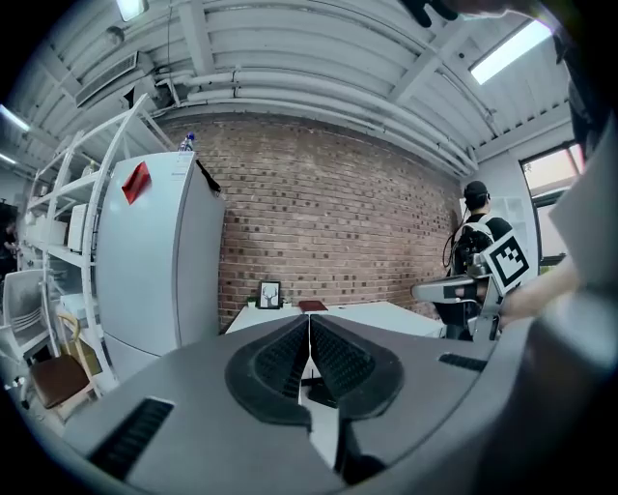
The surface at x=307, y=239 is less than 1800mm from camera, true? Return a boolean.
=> True
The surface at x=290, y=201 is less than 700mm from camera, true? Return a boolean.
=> False
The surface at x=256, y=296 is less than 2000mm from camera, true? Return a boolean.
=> True
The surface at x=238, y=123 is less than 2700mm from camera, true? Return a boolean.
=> True
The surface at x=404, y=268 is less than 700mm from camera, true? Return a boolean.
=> False
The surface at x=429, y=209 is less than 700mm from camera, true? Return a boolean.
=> False
